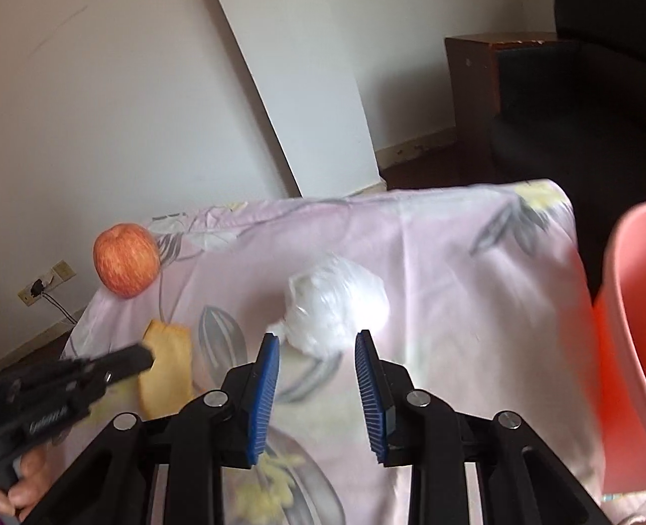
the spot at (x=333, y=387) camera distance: 18.2 cm
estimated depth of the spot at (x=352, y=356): 19.4 cm
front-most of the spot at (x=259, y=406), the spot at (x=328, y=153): the spot at (x=259, y=406)
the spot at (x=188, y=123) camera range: 83.4 cm
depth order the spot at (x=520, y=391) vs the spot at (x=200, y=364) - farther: the spot at (x=200, y=364)
